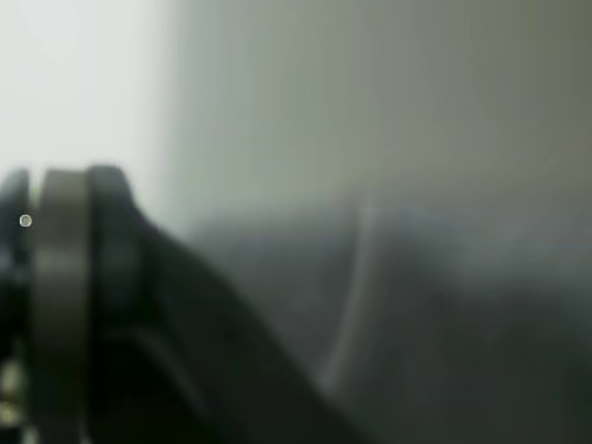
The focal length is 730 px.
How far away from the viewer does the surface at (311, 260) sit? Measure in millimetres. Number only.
166
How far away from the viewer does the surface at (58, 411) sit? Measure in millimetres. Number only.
90
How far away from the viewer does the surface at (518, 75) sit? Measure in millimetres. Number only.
177
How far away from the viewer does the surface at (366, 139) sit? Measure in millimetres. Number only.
173
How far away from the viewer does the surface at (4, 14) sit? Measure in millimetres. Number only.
169
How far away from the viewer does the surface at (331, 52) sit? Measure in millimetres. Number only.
174
